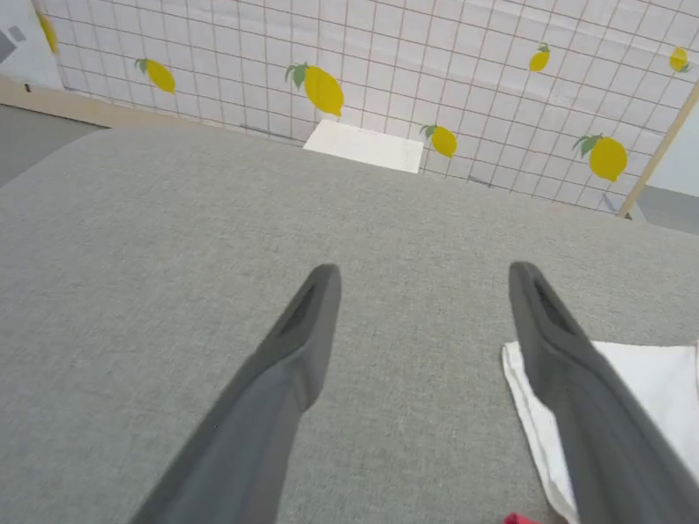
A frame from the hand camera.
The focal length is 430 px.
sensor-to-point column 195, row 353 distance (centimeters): 23.3
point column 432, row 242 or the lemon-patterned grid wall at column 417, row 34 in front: point column 432, row 242
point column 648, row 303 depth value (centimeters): 28.2
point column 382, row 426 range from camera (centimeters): 20.8
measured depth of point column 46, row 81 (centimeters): 97.9
